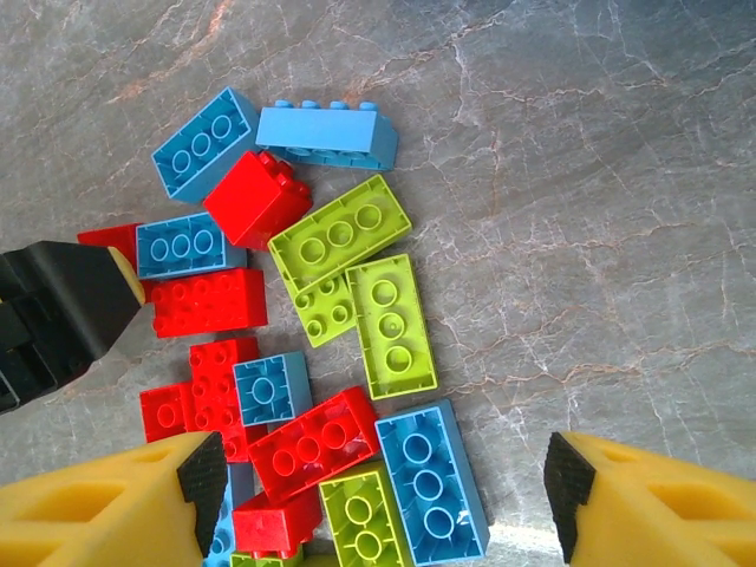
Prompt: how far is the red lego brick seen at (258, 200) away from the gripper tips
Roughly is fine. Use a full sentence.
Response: From the fingertips, the distance to the red lego brick seen at (258, 200) comes to 17 cm.

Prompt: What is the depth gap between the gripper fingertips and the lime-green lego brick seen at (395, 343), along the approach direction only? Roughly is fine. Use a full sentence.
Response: Depth-wise, along the approach, the lime-green lego brick seen at (395, 343) lies in front of the fingers by 12 cm.

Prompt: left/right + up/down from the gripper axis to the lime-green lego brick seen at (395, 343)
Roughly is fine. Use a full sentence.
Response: To center the lime-green lego brick seen at (395, 343) on the tool axis, the gripper moves 1 cm to the right and 5 cm down.

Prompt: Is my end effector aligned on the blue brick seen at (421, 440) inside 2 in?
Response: No.

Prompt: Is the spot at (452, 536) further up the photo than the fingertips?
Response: No.

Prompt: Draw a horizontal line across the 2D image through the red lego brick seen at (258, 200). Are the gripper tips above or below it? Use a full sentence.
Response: The gripper tips appear below the red lego brick seen at (258, 200) in the 2D image.

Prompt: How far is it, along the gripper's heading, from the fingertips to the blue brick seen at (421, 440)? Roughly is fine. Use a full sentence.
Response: The approach-axis offset between the TCP and the blue brick seen at (421, 440) is 9 cm.

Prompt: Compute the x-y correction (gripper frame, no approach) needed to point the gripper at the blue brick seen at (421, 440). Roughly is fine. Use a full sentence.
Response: Aligning the claw with the blue brick seen at (421, 440) in the tool frame takes 2 cm to the right and 8 cm down.

